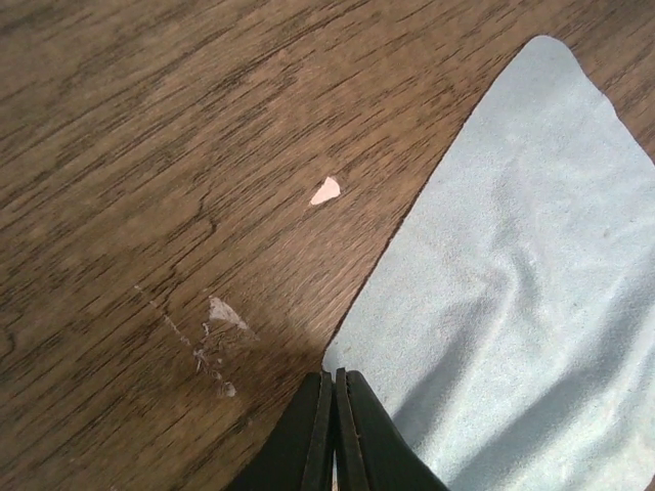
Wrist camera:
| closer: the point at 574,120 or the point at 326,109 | point at 326,109 |
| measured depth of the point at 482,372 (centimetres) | 11.0 |
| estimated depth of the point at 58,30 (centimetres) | 7.9 |
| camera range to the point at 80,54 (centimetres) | 8.0 |
